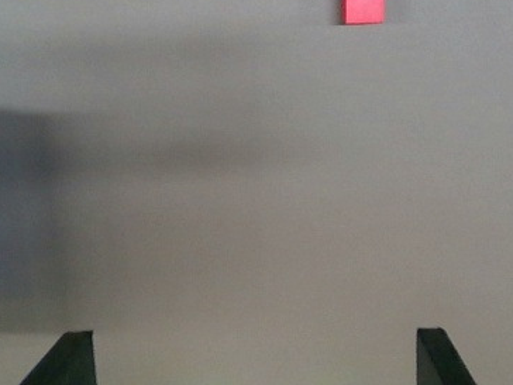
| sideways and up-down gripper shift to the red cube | Right by 0.08 m, then up by 0.14 m. |
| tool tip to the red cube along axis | 0.36 m. |
